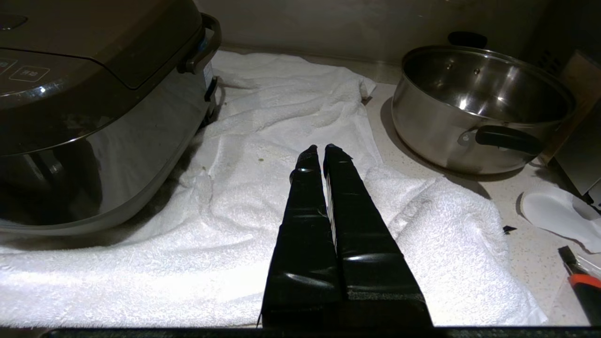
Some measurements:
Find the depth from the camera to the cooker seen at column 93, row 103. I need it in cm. 23.8 centimeters
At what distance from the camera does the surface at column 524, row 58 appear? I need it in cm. 55.8 centimeters
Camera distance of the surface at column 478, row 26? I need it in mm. 575 millimeters
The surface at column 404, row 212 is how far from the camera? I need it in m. 0.333 meters
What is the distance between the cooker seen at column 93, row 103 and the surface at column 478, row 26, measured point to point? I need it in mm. 653 millimeters
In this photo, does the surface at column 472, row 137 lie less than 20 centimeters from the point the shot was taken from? no
